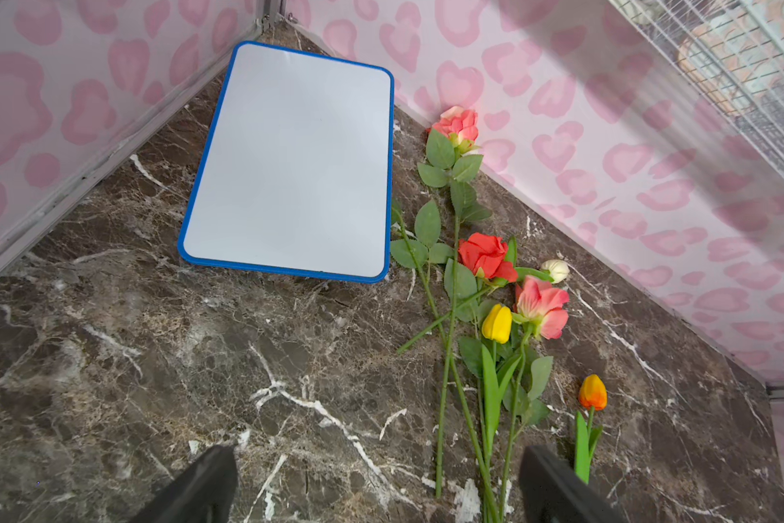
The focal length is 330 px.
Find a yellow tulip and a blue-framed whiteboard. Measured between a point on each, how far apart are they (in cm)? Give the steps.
Yellow tulip: at (496, 328), depth ≈ 40.4 cm
Blue-framed whiteboard: at (288, 210), depth ≈ 35.2 cm
Gap in the image plane ≈ 27.4 cm
Depth gap = 40.4 - 35.2 = 5.2 cm
Straight-line distance = √(gap in the image plane² + depth gap²) = √(27.4² + 5.2²) = 27.9 cm
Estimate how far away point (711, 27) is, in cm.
25.8
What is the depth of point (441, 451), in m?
0.353
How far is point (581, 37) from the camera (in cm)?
40.0
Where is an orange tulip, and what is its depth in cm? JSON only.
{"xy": [593, 394], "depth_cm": 43.9}
